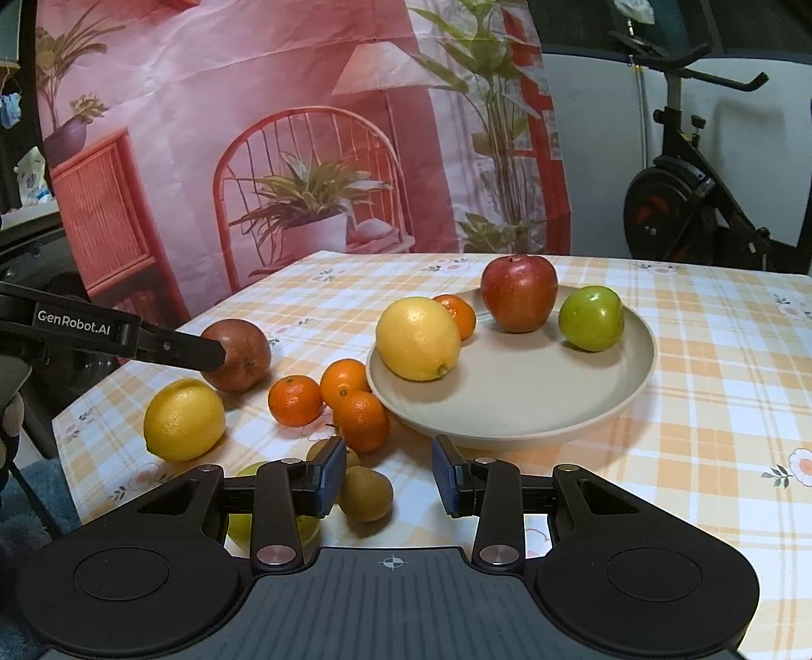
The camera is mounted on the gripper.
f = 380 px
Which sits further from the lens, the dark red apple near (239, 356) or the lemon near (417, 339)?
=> dark red apple
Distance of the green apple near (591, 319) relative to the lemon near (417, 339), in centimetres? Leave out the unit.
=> 11.7
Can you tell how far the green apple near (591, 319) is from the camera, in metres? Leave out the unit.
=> 0.222
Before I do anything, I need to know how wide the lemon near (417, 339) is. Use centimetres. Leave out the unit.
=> 5.7
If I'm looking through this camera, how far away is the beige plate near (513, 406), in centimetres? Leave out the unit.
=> 21.7
